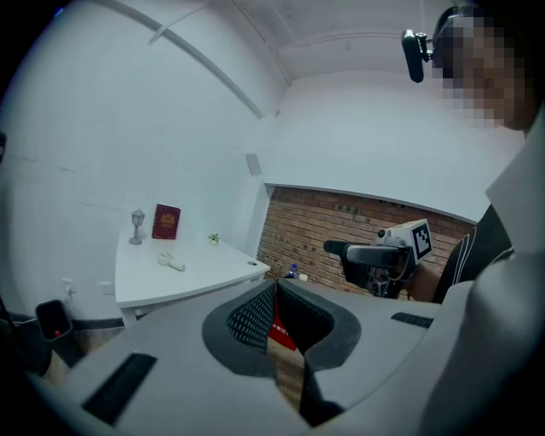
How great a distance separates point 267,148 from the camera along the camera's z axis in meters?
1.258

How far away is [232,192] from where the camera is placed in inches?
45.93

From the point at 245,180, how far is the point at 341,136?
1010 millimetres

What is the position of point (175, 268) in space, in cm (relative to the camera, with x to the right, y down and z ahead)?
(-42.8, 22.8, 46.1)

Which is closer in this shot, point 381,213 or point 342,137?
point 381,213

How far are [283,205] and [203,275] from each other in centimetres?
100.8

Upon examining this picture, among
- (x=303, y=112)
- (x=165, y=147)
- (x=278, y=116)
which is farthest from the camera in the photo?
(x=278, y=116)

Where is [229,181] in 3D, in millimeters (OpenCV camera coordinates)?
(-406, -321, 1123)

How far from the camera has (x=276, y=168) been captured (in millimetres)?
1253

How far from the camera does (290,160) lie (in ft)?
3.887

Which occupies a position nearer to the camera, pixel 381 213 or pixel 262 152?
pixel 381 213

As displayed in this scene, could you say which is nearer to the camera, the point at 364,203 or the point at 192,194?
the point at 192,194

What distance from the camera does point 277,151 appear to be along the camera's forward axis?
4.207ft

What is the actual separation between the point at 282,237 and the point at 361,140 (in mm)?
1162

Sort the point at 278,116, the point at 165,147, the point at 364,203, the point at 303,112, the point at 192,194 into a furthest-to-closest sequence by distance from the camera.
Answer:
the point at 278,116
the point at 303,112
the point at 364,203
the point at 192,194
the point at 165,147

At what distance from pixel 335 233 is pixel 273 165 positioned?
886mm

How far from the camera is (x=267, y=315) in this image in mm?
85

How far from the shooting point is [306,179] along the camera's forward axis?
108.4 cm

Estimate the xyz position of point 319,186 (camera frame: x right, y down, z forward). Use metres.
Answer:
(0.381, -0.255, 1.018)

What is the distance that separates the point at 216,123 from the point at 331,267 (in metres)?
1.547

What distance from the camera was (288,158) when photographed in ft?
3.941

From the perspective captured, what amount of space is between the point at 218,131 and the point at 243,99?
0.484 metres

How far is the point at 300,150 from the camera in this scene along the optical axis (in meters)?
1.149
